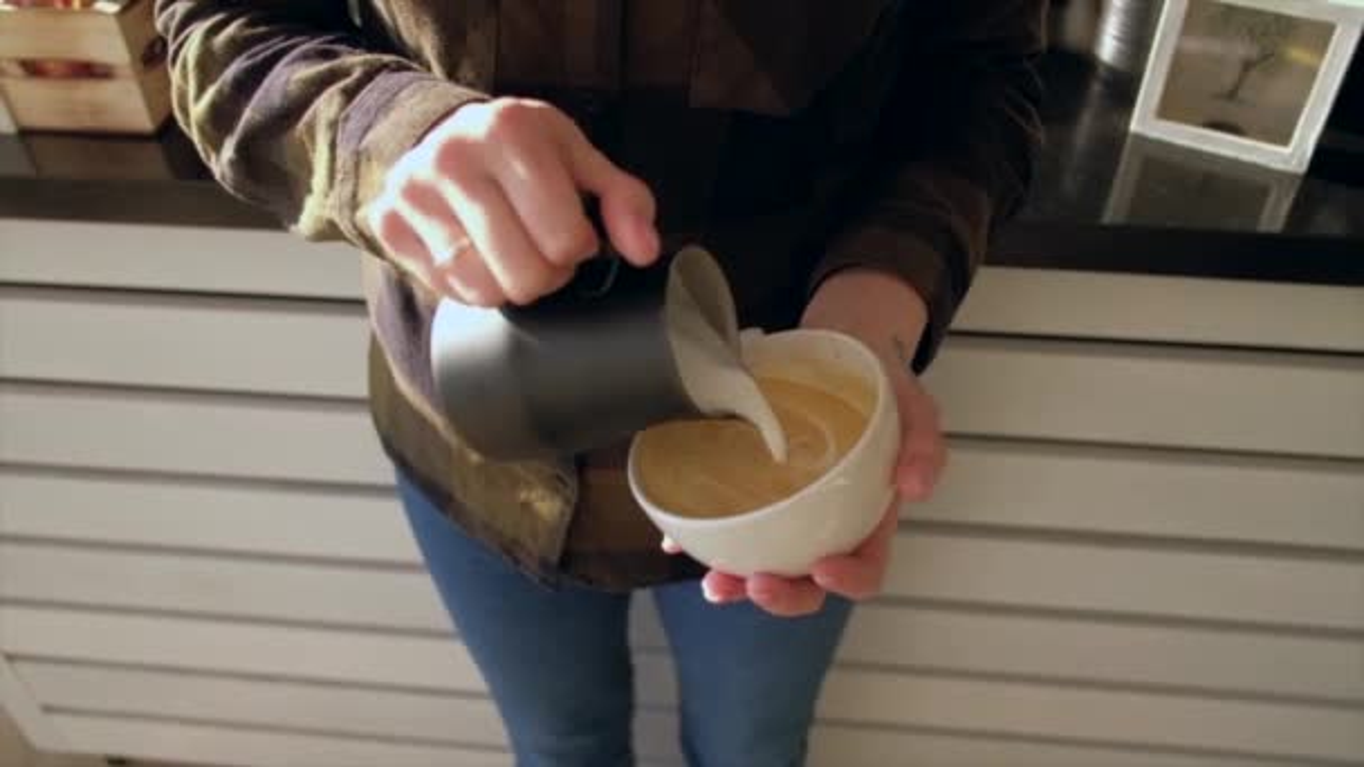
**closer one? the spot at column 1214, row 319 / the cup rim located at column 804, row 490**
The cup rim located at column 804, row 490 is in front.

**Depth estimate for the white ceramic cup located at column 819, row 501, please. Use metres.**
0.74m, roughly.

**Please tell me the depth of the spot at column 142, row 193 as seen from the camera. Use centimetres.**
Somewhere near 105cm.

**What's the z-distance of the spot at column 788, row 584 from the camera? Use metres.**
It's 0.80m away.

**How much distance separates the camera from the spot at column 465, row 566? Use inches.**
Its depth is about 41in.

